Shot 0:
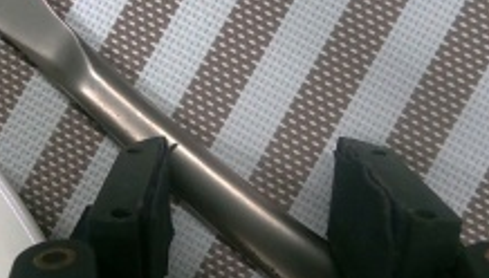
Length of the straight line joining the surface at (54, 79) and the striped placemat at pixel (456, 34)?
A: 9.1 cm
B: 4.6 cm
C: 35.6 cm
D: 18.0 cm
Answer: A
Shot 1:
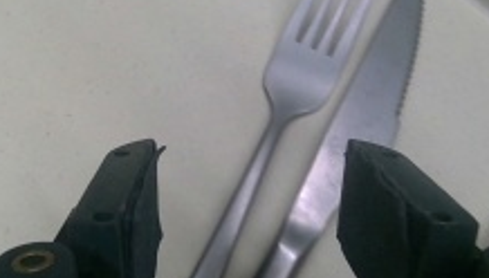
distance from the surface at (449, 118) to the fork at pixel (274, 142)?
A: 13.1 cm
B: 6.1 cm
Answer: B
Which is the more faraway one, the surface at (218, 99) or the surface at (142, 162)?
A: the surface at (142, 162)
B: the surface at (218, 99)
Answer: B
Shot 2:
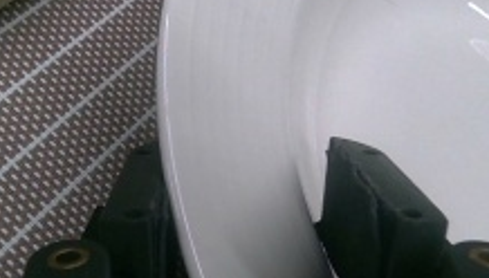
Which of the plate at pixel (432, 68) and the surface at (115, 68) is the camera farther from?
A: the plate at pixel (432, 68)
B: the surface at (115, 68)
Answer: A
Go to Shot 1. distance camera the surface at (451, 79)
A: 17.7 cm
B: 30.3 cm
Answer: A
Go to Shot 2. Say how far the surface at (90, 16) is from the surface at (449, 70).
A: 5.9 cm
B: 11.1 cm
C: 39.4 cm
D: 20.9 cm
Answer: B
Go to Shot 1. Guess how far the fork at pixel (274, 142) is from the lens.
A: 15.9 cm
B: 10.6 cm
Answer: A
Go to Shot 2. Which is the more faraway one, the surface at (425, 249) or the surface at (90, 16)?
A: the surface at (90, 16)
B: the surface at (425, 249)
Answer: A
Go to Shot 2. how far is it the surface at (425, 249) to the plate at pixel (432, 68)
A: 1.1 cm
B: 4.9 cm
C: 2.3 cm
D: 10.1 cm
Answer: D
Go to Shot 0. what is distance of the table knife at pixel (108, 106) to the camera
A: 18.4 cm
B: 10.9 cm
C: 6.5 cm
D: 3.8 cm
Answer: B
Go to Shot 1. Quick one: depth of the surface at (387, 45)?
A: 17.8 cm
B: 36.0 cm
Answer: A
